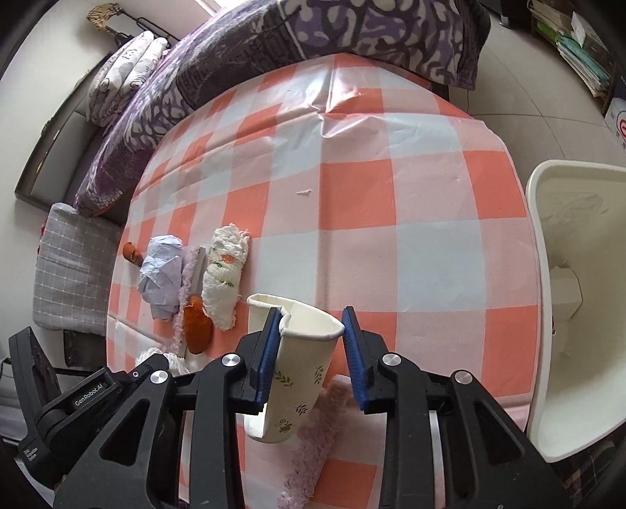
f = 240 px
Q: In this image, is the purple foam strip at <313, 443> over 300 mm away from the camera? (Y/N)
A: N
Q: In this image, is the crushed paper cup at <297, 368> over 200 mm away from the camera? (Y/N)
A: N
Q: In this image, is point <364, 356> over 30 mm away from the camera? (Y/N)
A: Y
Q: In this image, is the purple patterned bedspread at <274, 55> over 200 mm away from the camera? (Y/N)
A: Y
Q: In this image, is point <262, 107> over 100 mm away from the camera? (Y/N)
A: Y
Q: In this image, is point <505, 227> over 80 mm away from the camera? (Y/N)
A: Y
